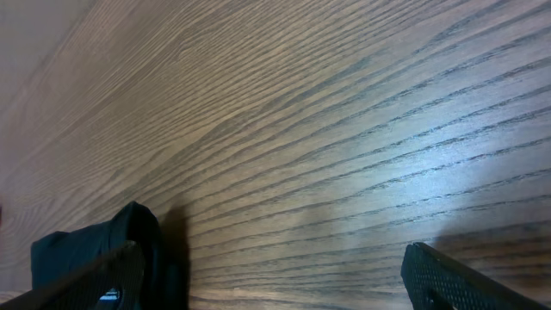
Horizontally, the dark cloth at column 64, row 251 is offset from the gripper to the left.
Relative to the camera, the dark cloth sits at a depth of 23.1 centimeters.
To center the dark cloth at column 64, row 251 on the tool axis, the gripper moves 17.5 centimeters to the left and 9.9 centimeters down.
